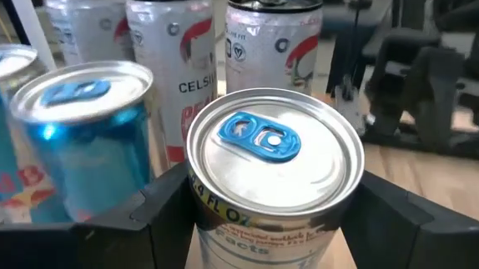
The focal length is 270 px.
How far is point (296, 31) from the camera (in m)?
0.141
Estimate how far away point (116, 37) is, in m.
0.181
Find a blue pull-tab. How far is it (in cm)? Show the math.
Location: (266, 138)
Opposite edges: (227, 121), (297, 153)
Size in pixels = sqrt((297 - 227)^2 + (153 - 121)^2) = 77 px
True size ≈ 2.3 cm
Depth = focal length * true size / size in pixels = 270 * 2.3 / 77 = 8.1 cm
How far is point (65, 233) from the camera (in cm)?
3.4
